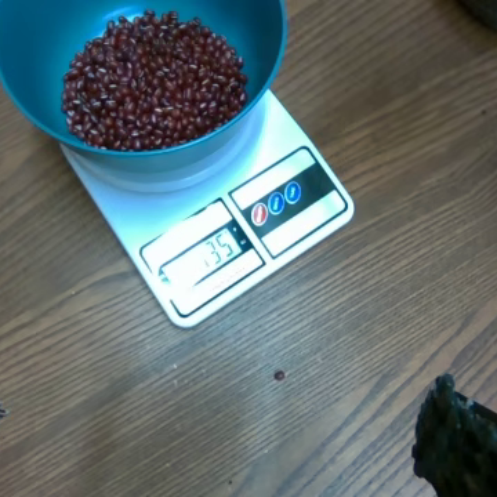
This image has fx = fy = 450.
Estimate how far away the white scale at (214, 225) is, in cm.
32.2
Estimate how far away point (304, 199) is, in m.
0.315
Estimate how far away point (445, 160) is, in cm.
34.4
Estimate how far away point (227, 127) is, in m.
0.236
